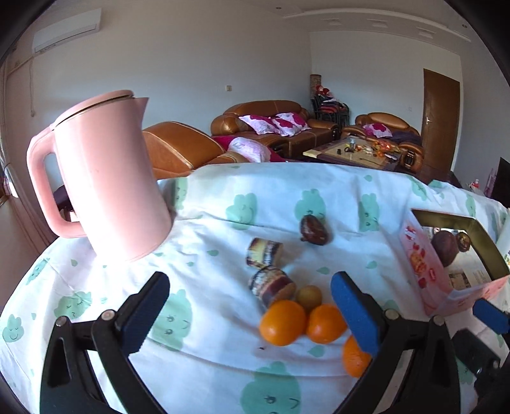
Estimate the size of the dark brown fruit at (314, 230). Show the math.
Actual size ≈ 3.6 cm
Edges: (314, 215), (314, 244)
Size in pixels = 244 - 215 = 29 px
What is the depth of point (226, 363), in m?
0.13
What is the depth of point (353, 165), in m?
1.34
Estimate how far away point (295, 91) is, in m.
3.28
